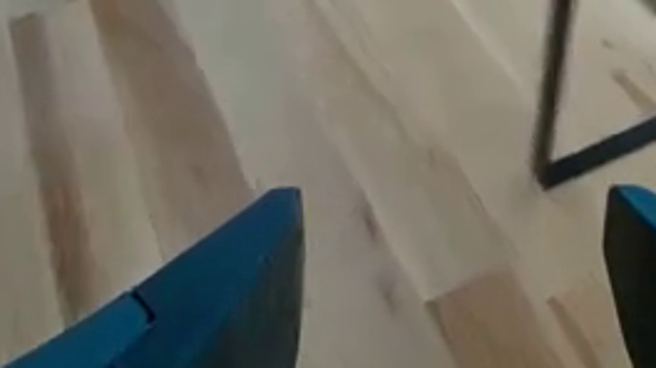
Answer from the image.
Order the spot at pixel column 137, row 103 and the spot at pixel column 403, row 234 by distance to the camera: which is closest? the spot at pixel column 403, row 234
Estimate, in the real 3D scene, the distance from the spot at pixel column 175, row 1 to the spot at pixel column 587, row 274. 26.0 centimetres
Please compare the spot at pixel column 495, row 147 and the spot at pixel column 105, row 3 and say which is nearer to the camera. the spot at pixel column 495, row 147
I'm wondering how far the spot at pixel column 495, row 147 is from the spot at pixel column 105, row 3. 23.1 centimetres
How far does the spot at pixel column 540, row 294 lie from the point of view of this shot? 32.0 centimetres
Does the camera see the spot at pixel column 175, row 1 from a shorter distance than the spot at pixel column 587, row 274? no
